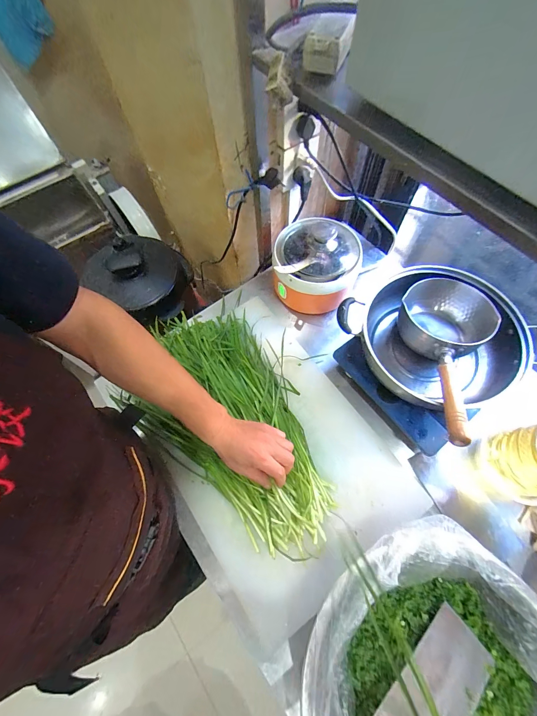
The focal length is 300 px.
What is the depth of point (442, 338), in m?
0.473
